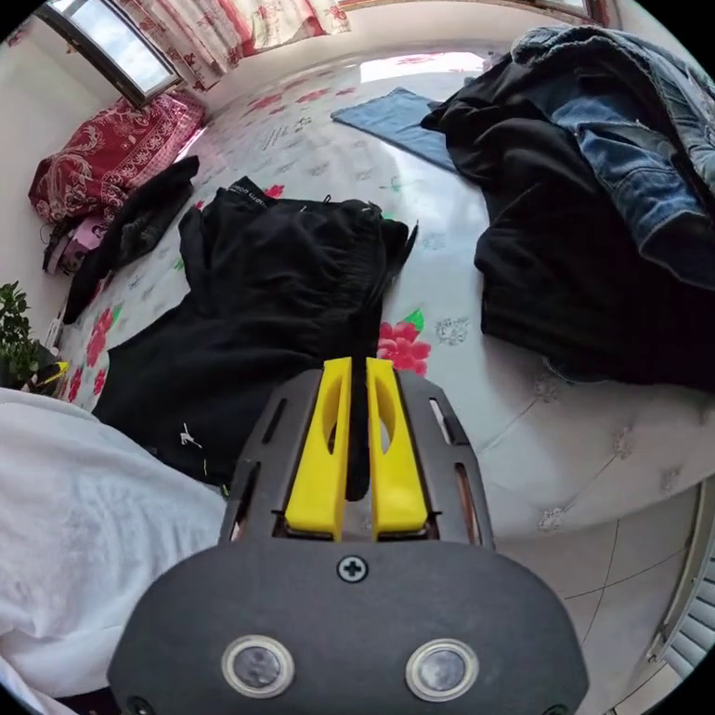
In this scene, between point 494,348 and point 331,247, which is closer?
point 494,348

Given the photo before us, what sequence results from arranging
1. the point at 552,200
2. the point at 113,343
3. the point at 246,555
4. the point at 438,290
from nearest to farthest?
the point at 246,555, the point at 552,200, the point at 438,290, the point at 113,343

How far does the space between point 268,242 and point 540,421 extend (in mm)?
511

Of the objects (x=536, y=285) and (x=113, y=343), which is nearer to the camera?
(x=536, y=285)

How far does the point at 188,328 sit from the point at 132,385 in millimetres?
220

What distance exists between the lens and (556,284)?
0.240m

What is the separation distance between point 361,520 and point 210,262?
595mm

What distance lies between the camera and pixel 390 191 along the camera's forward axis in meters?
0.455

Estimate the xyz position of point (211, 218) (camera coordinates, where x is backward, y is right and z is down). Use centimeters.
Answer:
(-55.5, -37.1, -36.2)

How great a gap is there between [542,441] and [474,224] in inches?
13.43

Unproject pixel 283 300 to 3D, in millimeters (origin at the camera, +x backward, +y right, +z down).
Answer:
(-408, -119, -93)

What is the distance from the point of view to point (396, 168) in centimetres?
47.8

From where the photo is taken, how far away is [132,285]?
0.676 m

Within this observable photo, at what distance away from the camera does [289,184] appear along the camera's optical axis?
567 mm

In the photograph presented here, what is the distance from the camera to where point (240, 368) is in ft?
1.285

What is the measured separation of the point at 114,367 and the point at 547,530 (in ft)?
3.237

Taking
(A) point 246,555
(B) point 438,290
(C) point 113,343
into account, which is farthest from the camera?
(C) point 113,343

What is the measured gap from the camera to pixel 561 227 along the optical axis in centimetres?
22.5

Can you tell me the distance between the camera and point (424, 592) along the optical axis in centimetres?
3.9

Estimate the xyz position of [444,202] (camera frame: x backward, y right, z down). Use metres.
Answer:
(-0.411, 0.158, -0.277)

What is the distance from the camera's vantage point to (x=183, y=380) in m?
0.423

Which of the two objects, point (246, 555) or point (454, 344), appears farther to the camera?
point (454, 344)

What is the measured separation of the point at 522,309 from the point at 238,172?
3.072 ft
